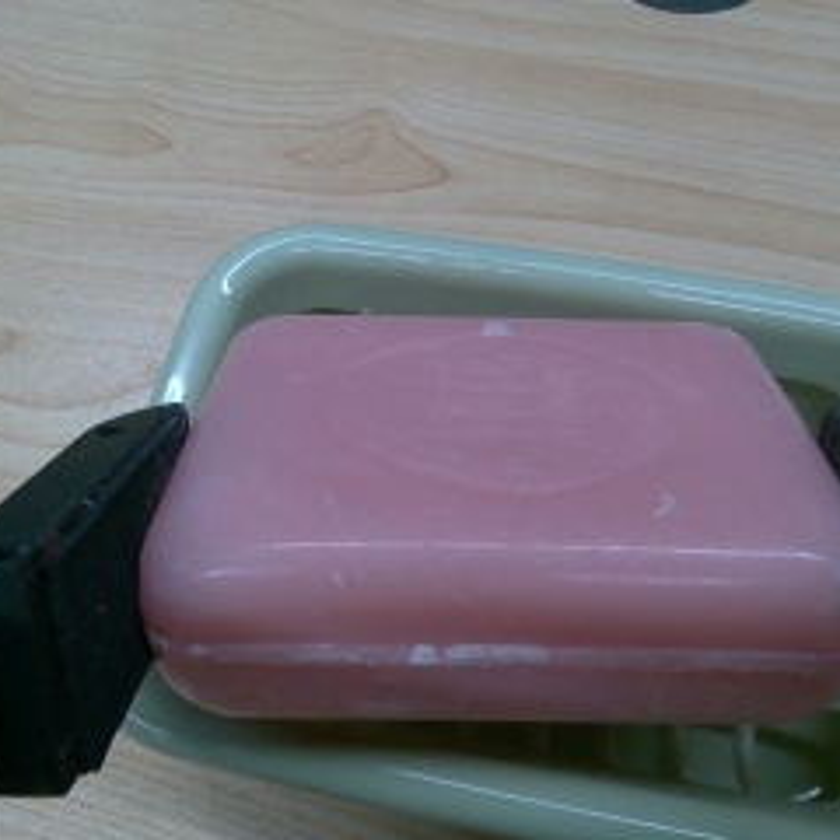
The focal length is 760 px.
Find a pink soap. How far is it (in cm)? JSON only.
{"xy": [505, 519], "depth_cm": 7.2}
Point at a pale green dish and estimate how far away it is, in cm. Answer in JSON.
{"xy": [533, 775], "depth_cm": 9.4}
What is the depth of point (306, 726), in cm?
9.7
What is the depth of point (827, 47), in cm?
18.7
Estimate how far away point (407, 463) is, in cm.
7.7
